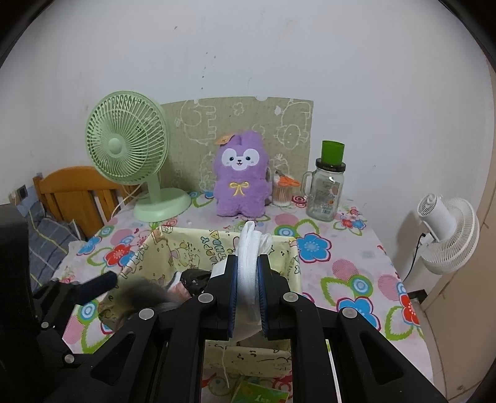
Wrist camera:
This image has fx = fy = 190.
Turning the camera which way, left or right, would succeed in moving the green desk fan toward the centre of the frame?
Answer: left
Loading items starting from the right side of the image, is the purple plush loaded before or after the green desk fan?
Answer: before
